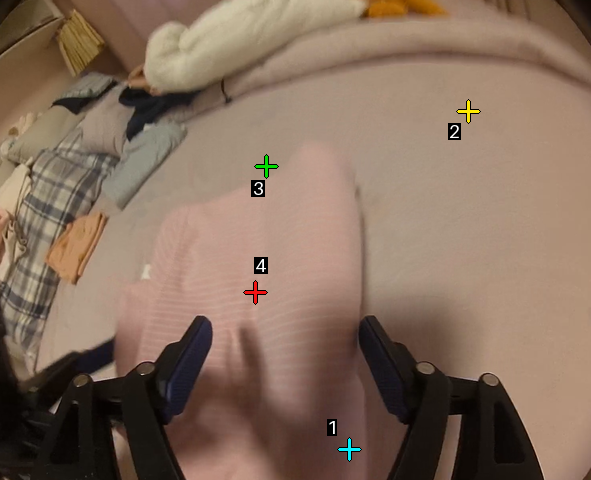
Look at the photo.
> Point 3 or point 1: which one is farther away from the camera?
Farther: point 3
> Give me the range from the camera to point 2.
Somewhere near 213 mm.
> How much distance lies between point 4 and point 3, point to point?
It's about 171 mm.
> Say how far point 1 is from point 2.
Roughly 343 mm.
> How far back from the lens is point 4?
Roughly 162 mm from the viewpoint.
